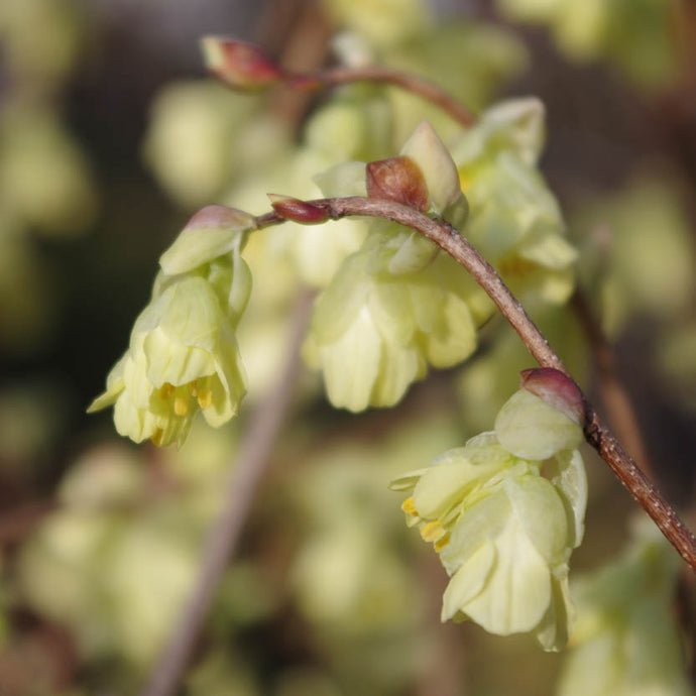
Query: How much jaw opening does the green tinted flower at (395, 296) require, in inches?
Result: 0.4 inches.
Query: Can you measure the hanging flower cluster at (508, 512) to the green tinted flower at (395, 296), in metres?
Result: 0.019 metres.
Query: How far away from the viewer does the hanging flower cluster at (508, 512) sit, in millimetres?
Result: 100 millimetres.
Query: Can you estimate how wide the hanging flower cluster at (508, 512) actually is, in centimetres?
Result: 1.2 centimetres.
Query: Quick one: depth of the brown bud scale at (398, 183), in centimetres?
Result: 10.4 centimetres.
